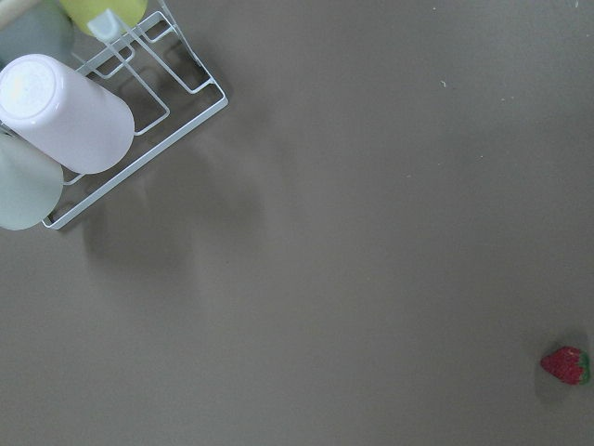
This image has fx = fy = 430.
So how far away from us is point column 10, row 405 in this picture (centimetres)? 41.8 cm
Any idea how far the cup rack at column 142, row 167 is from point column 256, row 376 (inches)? 9.5 in
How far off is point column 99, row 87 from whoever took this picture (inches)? 13.4 in
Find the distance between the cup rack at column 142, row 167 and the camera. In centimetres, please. 45.1 cm
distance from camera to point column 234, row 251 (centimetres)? 42.8 cm
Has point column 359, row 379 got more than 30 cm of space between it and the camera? yes
